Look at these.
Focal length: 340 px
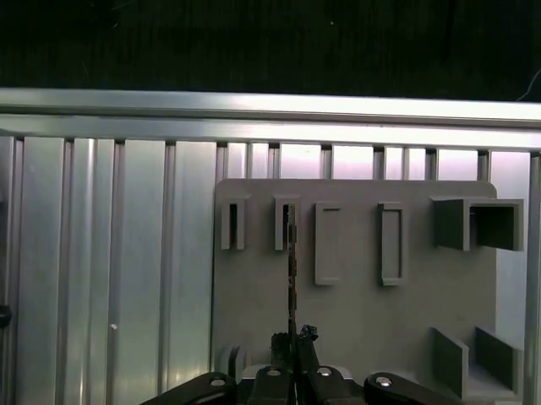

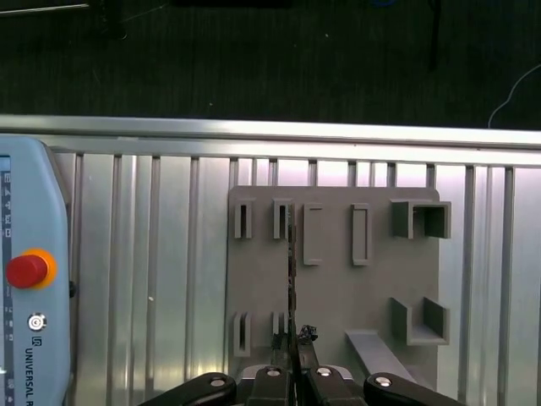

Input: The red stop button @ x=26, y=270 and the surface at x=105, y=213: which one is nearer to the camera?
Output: the red stop button @ x=26, y=270
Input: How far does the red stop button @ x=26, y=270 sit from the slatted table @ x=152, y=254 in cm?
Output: 10.7 centimetres
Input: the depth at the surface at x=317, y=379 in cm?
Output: 11.1 centimetres
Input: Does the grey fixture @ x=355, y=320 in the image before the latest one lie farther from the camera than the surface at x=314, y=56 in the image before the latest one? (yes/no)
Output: no
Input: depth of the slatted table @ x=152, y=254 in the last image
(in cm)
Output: 33.8 centimetres
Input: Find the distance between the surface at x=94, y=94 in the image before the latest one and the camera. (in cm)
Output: 25.6 centimetres
